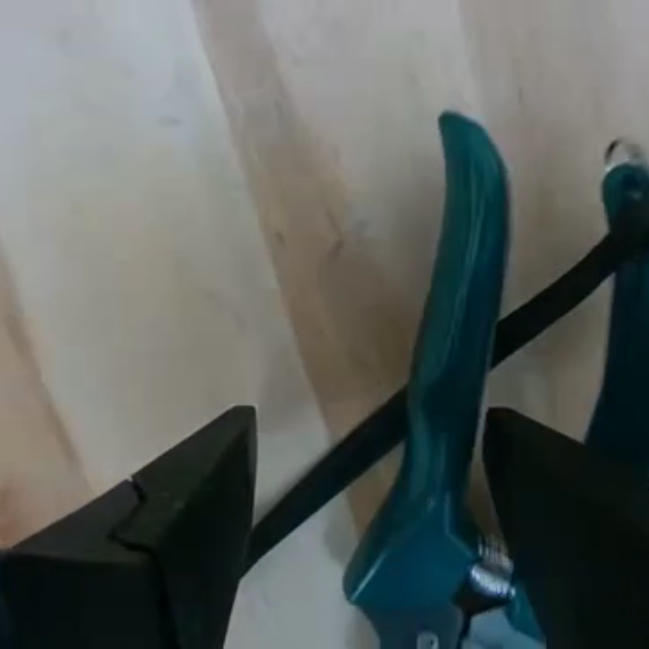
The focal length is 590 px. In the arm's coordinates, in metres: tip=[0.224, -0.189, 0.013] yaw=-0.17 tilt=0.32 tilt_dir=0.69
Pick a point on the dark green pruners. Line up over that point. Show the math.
Dark green pruners: pixel (455, 361)
Going straight down, the gripper lands at: (363, 421)
Offset right in the picture ≈ 0.010 m
Offset up in the picture ≈ 0.015 m
Picture right, in the arm's axes = (cos(yaw), sin(yaw)) = (cos(-0.17), sin(-0.17)) = (0.986, -0.169)
Picture up, in the arm's axes = (-sin(yaw), cos(yaw)) = (0.169, 0.986)
Move = offset right × picture right + offset up × picture up = 0.010 × (0.986, -0.169) + 0.015 × (0.169, 0.986) = (0.012, 0.013) m
Goal = tip + move = (0.224, -0.189) + (0.012, 0.013) = (0.236, -0.176) m
Distance to move = √(0.012² + 0.013²) = 0.018 m
Lined up before the move (within 0.02 m)? 0.018 < 0.02, so yes
